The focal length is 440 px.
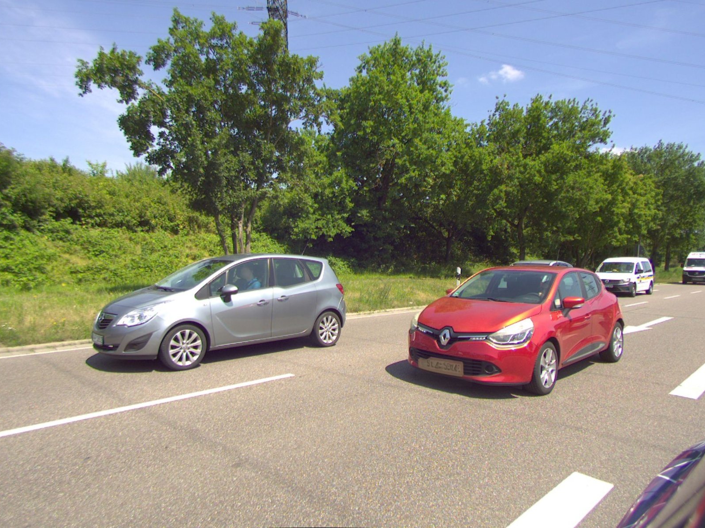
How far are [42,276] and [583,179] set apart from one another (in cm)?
2352

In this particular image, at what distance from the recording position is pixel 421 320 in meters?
5.73

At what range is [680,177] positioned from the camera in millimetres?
44877

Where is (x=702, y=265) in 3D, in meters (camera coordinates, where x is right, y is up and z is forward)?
(27.34, -0.08, 36.54)

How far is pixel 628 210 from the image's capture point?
33.0 m

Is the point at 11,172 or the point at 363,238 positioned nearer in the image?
the point at 11,172

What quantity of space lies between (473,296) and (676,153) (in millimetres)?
50926

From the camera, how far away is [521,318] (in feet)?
16.9

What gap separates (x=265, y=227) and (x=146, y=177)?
7.51 meters

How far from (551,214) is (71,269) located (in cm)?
2366

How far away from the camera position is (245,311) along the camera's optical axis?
6449 millimetres

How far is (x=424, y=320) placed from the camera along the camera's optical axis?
5.63 meters

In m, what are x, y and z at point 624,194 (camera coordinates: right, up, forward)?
(19.05, 4.71, 32.27)

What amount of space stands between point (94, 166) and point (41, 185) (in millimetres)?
5225

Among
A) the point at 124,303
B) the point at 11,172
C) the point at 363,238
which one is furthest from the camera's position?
the point at 363,238

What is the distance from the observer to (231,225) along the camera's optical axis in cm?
1272

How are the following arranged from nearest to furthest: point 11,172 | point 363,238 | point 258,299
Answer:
point 258,299 → point 11,172 → point 363,238

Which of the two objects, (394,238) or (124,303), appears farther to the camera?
(394,238)

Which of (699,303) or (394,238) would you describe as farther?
(394,238)

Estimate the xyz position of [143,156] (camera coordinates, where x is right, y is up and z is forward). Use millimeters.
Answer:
(-5561, 2758, 11245)

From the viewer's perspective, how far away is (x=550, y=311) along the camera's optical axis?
5429 mm

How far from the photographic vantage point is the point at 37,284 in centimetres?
1289

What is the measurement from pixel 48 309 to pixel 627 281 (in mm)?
21909
